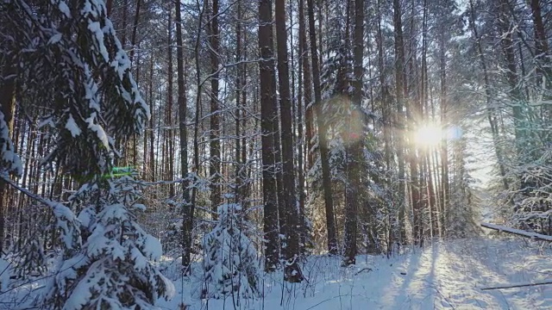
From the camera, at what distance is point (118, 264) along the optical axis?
3.29 m

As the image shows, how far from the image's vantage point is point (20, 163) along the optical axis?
343 centimetres

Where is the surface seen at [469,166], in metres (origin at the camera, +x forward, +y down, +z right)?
(26.92, 0.84, 14.02)

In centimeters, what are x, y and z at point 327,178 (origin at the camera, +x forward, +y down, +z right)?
(1034, 66, 143)

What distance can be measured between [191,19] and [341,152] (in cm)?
695

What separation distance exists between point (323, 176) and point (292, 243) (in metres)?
3.89

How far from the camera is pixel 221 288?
16.9 feet

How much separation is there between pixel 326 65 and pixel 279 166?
5.80m

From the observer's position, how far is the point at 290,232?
688 cm

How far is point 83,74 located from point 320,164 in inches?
419

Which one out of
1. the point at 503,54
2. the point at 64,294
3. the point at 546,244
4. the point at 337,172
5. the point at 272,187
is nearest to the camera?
the point at 64,294

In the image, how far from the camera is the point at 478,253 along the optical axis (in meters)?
10.2

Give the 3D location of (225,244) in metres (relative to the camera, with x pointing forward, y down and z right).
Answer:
(5.33, 1.29, -0.72)

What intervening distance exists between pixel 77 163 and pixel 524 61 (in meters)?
17.2

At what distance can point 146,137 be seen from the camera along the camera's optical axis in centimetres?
2038

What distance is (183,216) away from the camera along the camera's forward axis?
25.8 feet

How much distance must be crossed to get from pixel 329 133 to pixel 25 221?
434 inches

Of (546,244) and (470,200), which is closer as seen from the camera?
(546,244)

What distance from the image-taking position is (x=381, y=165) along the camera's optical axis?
13930mm

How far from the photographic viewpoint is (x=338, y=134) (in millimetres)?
13281

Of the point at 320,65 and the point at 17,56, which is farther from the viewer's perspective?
the point at 320,65

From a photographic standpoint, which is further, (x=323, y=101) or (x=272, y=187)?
(x=323, y=101)

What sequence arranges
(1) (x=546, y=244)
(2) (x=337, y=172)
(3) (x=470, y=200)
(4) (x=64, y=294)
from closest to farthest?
(4) (x=64, y=294), (1) (x=546, y=244), (2) (x=337, y=172), (3) (x=470, y=200)
